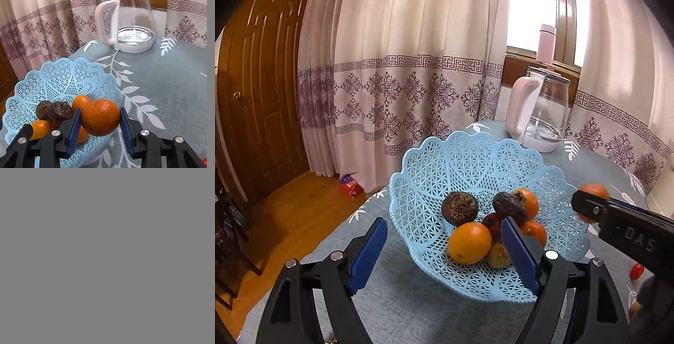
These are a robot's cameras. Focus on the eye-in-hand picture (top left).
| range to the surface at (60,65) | 9.6 in |
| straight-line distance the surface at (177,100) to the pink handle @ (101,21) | 10.2 in |
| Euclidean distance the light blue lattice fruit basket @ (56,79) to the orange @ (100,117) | 7.2 in |
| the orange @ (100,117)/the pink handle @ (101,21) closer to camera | the orange |
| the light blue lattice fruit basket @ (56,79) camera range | 9.7 in |
